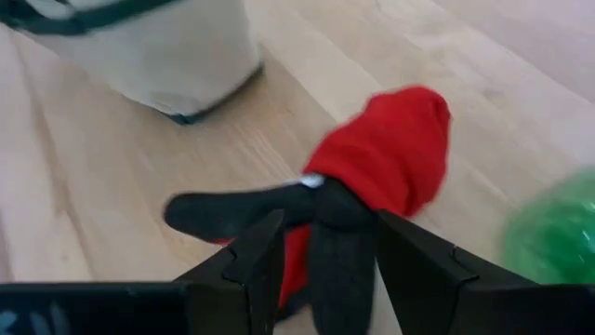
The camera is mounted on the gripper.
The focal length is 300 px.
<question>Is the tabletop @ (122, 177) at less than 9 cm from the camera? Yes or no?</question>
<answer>No</answer>
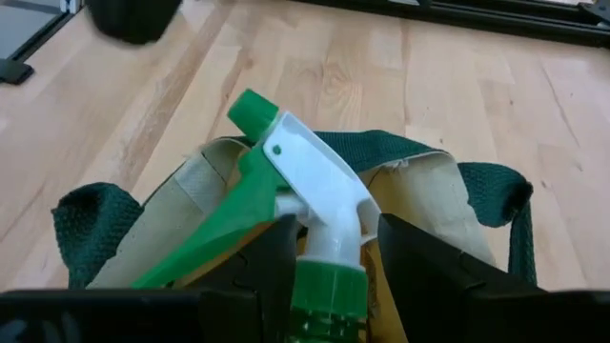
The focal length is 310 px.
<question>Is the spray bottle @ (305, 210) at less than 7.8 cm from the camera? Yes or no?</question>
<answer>No</answer>
